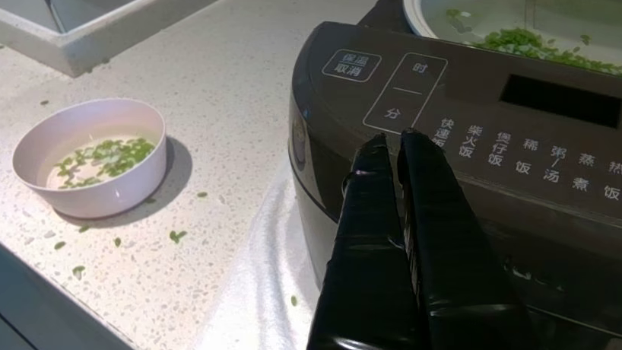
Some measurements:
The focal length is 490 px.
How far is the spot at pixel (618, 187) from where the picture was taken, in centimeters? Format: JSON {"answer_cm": 14.4}
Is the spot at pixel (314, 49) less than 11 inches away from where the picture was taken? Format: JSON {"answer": true}
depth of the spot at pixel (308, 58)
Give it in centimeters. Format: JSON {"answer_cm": 21.5}
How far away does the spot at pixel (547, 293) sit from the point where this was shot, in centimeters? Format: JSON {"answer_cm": 15.4}
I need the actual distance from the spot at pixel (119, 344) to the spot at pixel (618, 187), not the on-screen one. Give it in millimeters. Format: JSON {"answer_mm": 328}
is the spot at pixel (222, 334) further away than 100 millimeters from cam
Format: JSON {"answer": true}
